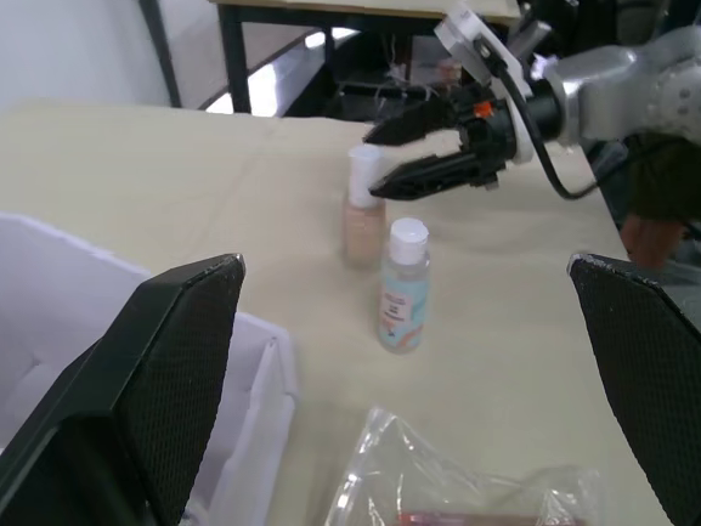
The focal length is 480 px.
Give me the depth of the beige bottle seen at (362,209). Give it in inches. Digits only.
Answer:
14.6
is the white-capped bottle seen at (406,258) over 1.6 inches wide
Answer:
No
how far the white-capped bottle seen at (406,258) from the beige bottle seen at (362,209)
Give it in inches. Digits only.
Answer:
3.4
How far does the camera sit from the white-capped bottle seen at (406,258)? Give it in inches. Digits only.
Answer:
11.6
